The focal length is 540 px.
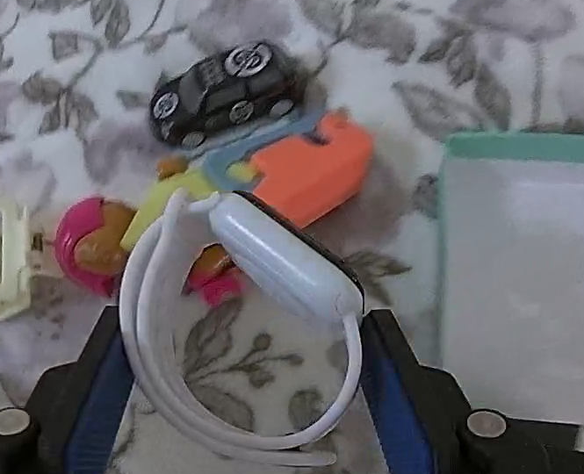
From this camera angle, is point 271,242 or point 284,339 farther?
point 284,339

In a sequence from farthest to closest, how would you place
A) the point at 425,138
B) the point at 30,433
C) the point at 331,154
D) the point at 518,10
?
the point at 518,10 > the point at 425,138 > the point at 331,154 > the point at 30,433

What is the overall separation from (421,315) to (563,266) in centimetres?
6.3

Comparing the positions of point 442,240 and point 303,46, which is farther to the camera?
point 303,46

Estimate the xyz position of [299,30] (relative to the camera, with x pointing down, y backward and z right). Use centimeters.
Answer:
(-10.6, -26.5, 0.5)

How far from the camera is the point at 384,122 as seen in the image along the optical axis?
0.791 feet

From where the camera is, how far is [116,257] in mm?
190

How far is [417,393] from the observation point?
8.8cm

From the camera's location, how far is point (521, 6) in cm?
26.0

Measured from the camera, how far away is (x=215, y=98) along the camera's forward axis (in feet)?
0.755

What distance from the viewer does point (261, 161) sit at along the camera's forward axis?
0.198m

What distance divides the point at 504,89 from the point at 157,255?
0.198 meters

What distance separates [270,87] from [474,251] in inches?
4.44

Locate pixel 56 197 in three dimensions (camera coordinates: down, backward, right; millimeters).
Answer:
(-18, -243, -113)

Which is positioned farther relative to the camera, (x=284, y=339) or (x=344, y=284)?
(x=284, y=339)

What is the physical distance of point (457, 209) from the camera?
216 millimetres

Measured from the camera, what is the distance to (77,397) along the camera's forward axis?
82 mm

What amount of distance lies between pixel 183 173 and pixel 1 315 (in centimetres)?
10.9

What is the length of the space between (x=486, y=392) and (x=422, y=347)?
0.101 feet

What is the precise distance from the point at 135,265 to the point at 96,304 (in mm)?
123

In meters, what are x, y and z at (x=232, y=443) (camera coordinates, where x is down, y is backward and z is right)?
(0.046, -0.114, -0.012)

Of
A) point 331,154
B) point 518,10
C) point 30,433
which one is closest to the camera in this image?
point 30,433

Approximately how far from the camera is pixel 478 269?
0.206 m
